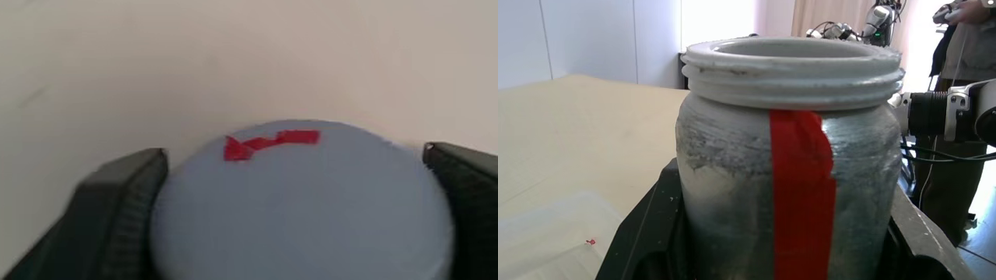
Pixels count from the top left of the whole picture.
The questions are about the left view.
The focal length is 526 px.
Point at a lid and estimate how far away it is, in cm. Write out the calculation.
Location: (299, 243)
Endpoints: (158, 271), (450, 223)
Size in the image = √((450 − 158)² + (271 − 223)²) = 296 px
Actual size ≈ 4.4 cm
Depth = focal length × actual size ÷ size in the image = 526 × 4.4 ÷ 296 = 7.8 cm
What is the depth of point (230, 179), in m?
0.086
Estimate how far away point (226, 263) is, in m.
0.074
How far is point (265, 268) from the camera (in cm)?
7.3
